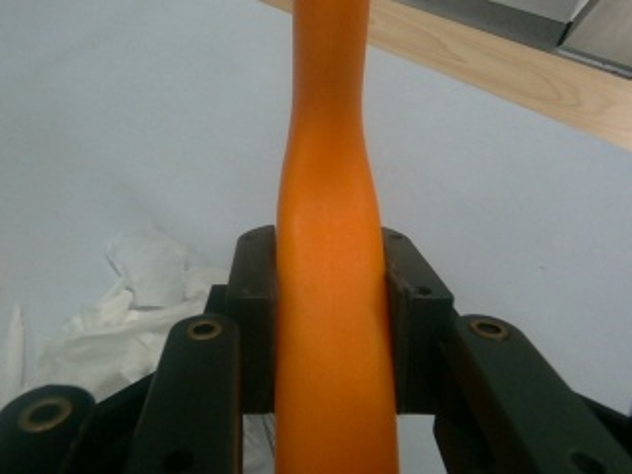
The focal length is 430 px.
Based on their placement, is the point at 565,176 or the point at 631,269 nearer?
the point at 631,269

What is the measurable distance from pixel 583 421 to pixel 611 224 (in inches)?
7.81

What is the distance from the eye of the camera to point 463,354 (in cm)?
6.9

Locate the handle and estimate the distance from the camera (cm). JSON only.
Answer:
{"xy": [328, 245], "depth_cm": 8.8}

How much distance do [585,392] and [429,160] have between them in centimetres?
12.8

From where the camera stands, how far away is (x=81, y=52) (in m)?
0.293

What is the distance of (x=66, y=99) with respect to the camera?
263 mm

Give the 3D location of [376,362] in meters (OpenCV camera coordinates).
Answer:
(0.011, 0.022, 0.077)

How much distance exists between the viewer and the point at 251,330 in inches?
3.00

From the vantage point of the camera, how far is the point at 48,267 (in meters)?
0.194

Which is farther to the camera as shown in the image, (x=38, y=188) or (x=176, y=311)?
(x=38, y=188)

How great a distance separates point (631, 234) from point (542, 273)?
53mm

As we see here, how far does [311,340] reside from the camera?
0.256 ft

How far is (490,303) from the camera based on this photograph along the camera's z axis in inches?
7.48

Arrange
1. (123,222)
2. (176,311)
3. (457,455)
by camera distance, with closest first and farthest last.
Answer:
(457,455)
(176,311)
(123,222)

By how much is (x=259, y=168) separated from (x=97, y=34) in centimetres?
19.0

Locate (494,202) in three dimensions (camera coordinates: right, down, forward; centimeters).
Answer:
(8.9, -1.7, 22.2)

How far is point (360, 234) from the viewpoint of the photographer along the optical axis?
0.294ft
